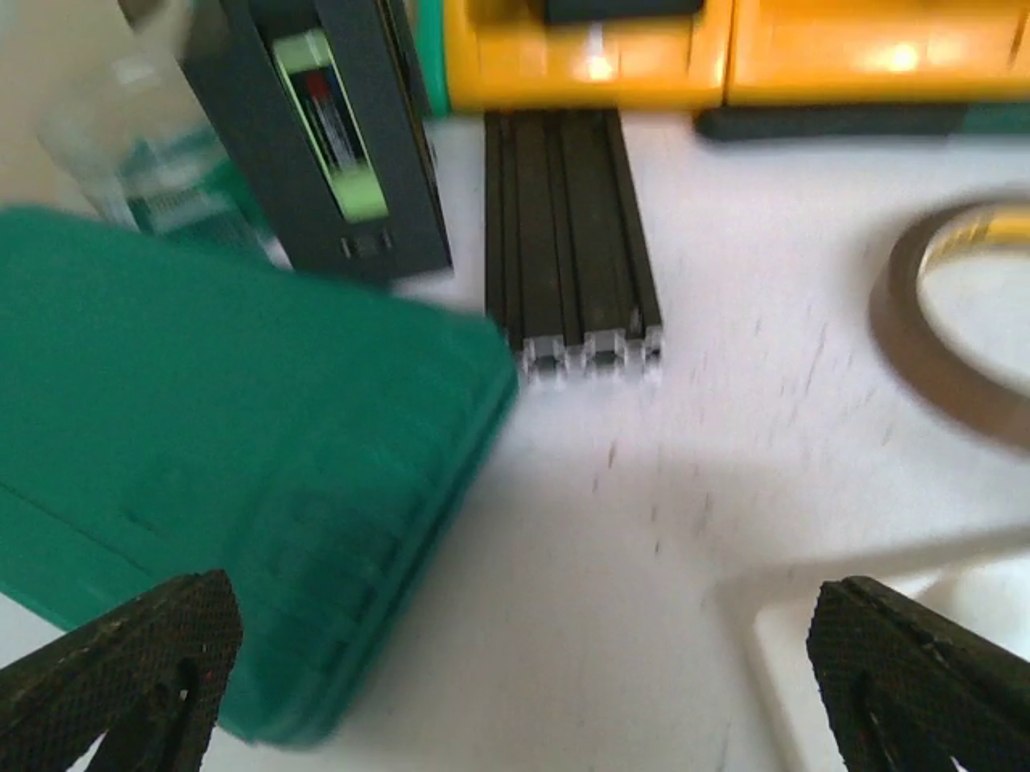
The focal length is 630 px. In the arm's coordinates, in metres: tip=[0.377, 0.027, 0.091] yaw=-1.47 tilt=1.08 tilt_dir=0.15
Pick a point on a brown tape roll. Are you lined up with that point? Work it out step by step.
Brown tape roll: pixel (959, 390)
Spot straight below the gripper: (568, 711)
Gap right in the picture ≈ 0.121 m
Gap up in the picture ≈ 0.080 m
Picture right, in the arm's axes = (cos(yaw), sin(yaw)) = (cos(-1.47), sin(-1.47)) = (0.101, -0.995)
Picture up, in the arm's axes = (-sin(yaw), cos(yaw)) = (0.995, 0.101)
Move = gap right * picture right + gap up * picture up = 0.121 * (0.101, -0.995) + 0.080 * (0.995, 0.101) = (0.092, -0.112) m
New position = tip + move = (0.377, 0.027) + (0.092, -0.112) = (0.469, -0.085) m
Distance to move = sqrt(0.092^2 + (-0.112)^2) = 0.145 m
Lined up (within 0.02 m)? 0.145 >= 0.02, so no
